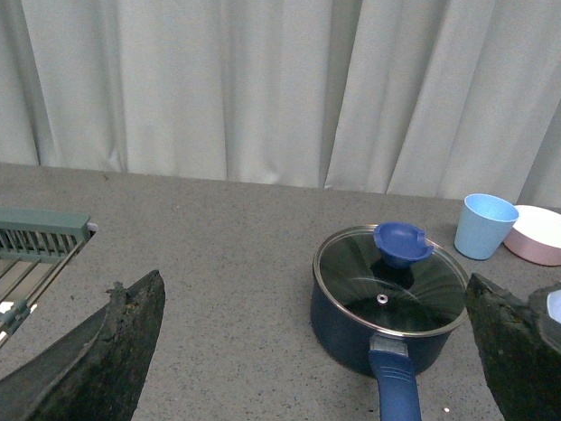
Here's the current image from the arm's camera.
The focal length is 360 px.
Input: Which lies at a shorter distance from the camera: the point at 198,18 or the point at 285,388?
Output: the point at 285,388
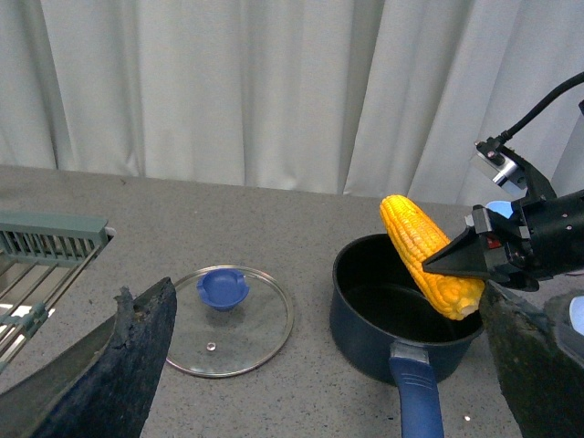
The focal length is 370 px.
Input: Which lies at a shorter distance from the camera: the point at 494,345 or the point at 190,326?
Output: the point at 494,345
